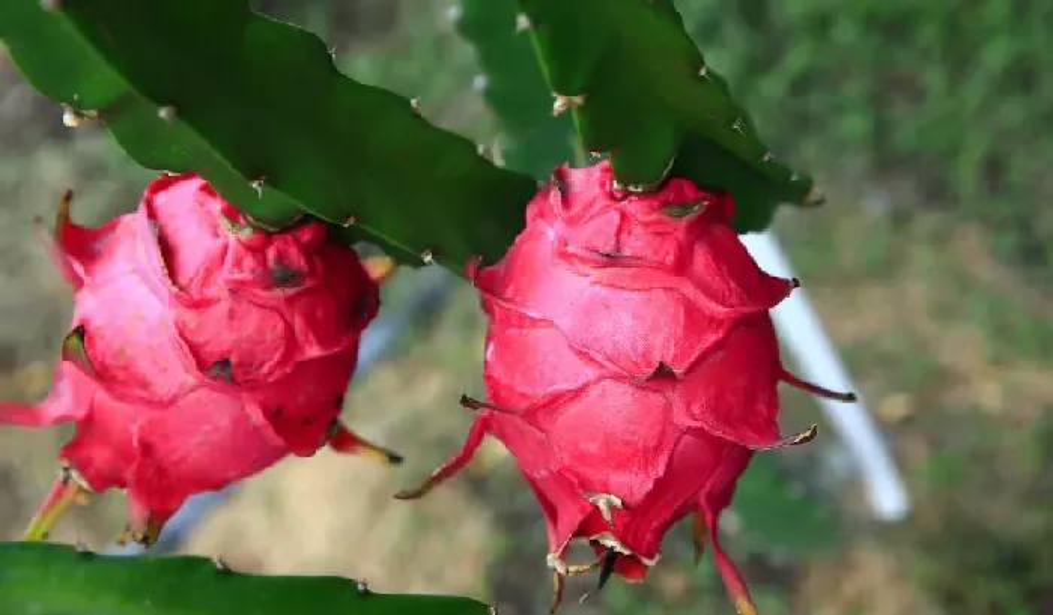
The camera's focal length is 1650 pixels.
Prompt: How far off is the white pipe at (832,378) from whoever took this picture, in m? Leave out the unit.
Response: 0.870

